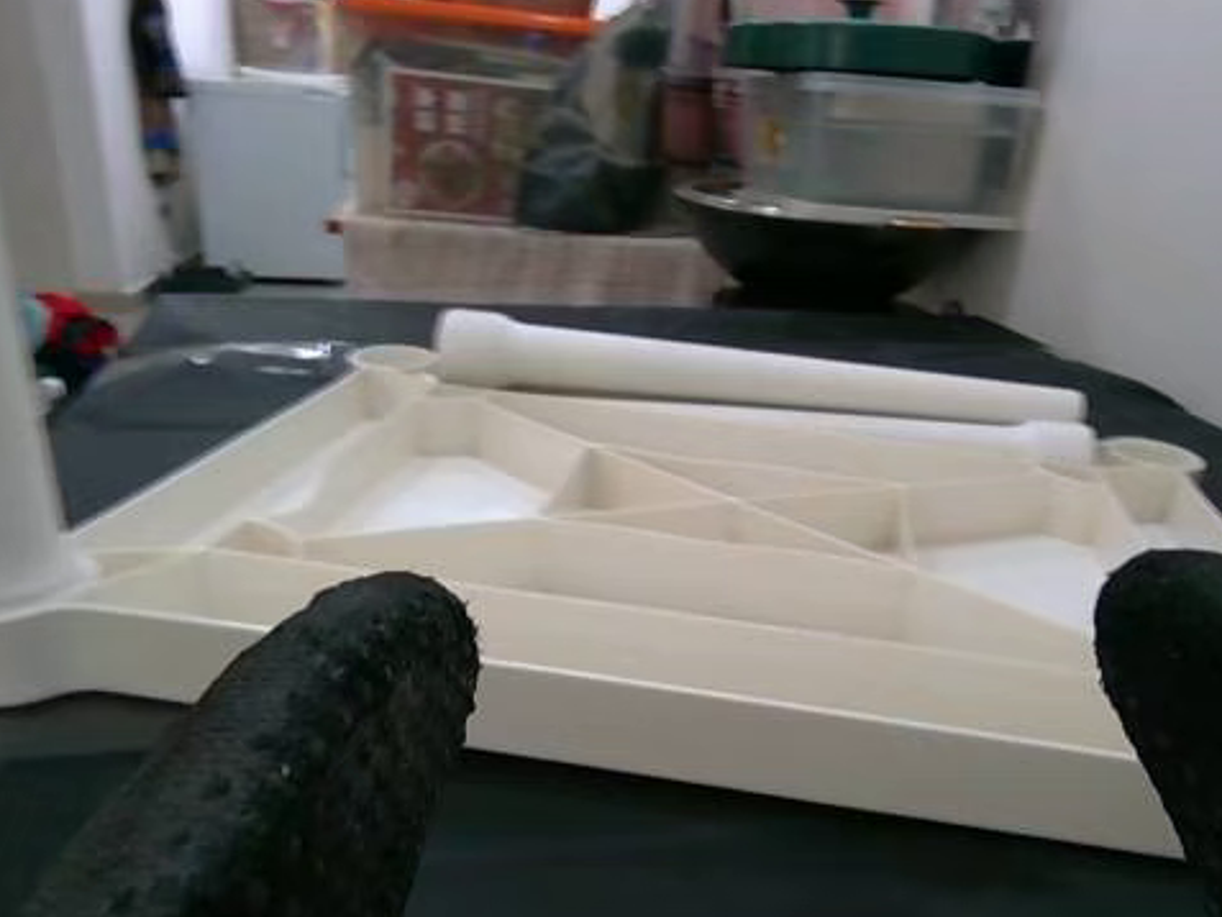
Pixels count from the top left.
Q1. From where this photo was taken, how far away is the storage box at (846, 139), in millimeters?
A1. ~1017 millimeters

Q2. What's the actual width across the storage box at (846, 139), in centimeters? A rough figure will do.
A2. ~12 centimeters

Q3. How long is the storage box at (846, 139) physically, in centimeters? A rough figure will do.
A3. ~31 centimeters

